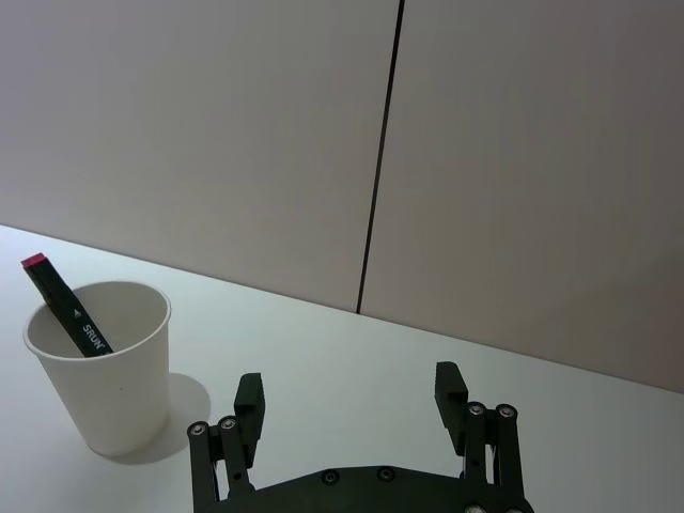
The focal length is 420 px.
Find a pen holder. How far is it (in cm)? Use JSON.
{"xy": [114, 394], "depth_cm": 27.4}
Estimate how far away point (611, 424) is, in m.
0.406
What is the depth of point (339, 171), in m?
0.426
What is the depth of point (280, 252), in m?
0.494
